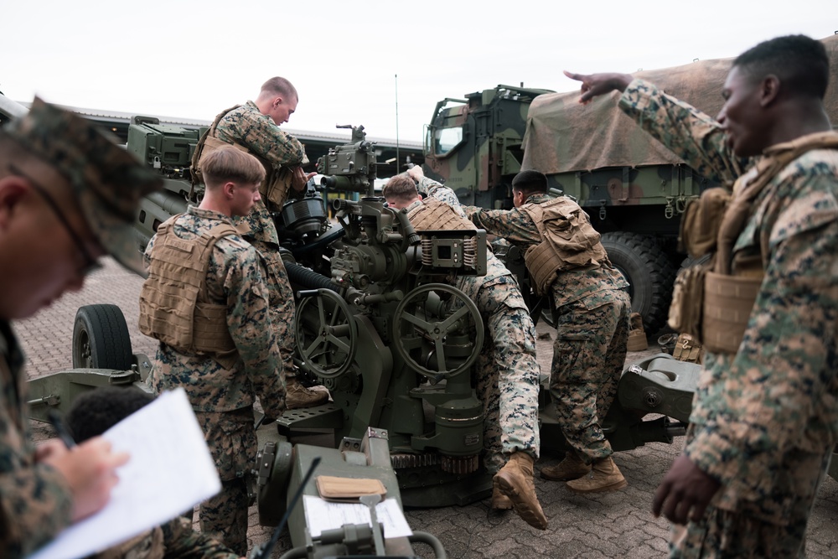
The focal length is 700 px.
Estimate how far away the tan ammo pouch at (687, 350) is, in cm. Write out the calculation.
Endpoints: (675, 344), (702, 353)
Physical span ~ 25.9 cm
Span in pixels = sqrt((702 - 675)**2 + (353 - 344)**2) = 28 px
Depth = focal length * physical span / span in pixels = 700 * 25.9 / 28 = 647.5 cm
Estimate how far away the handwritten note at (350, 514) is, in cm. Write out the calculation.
Endpoints: (305, 516), (405, 518)
Physical span ~ 32.4 cm
Span in pixels = sqrt((405 - 305)**2 + (518 - 516)**2) = 100 px
Depth = focal length * physical span / span in pixels = 700 * 32.4 / 100 = 226.8 cm
